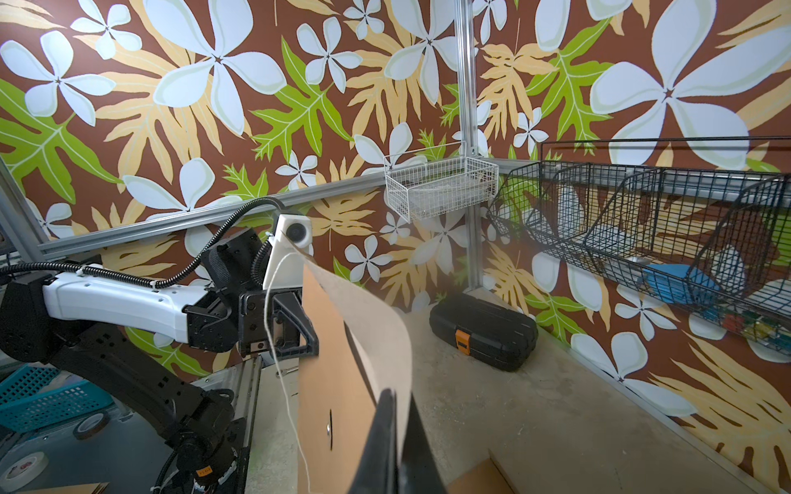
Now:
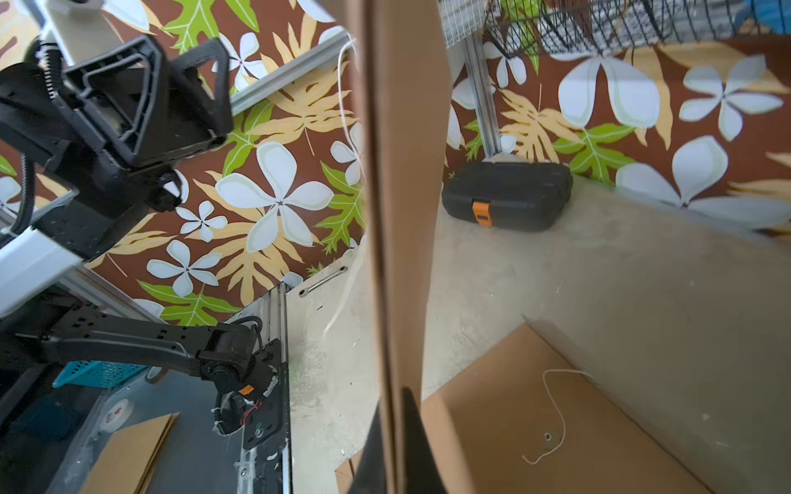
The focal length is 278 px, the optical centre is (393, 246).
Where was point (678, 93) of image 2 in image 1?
[614, 295]
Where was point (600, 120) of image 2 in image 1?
[561, 293]
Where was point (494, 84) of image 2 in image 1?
[484, 235]
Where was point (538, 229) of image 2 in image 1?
[507, 369]
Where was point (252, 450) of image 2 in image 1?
out of view
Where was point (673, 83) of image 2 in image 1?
[610, 287]
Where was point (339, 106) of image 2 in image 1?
[362, 220]
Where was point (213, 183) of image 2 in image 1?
hidden
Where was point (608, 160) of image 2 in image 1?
[566, 324]
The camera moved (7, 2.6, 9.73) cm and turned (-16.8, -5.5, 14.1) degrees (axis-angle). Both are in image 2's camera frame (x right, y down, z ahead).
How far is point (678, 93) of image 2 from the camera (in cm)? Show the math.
Same point in image 1: (614, 295)
Lens distortion: small, but non-square pixels can throw off triangulation
Depth by eye ≈ 39.5 cm
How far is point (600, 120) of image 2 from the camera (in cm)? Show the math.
Same point in image 1: (561, 293)
Lens distortion: small, but non-square pixels can throw off triangulation
Depth by eye ≈ 51.8 cm
